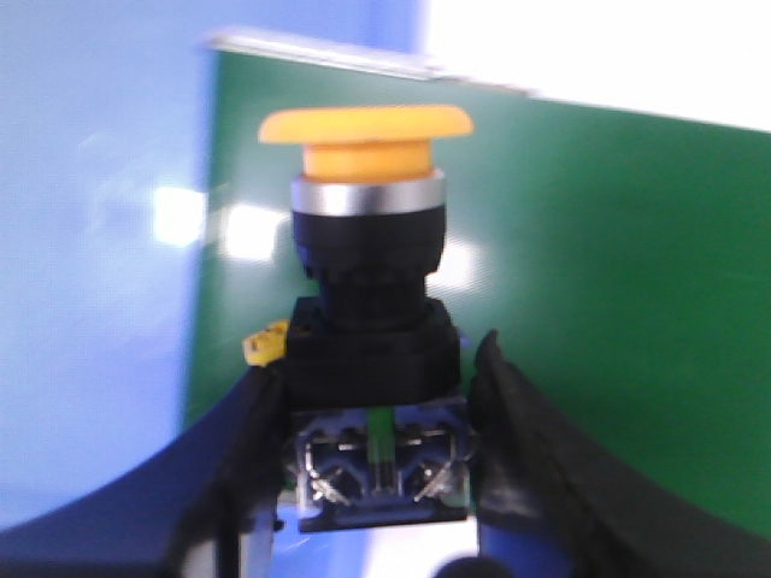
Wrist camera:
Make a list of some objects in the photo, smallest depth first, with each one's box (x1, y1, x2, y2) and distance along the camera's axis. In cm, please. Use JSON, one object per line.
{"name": "yellow plastic object", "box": [259, 105, 473, 183], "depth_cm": 10.5}
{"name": "yellow plastic object", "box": [242, 319, 289, 366], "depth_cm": 12.3}

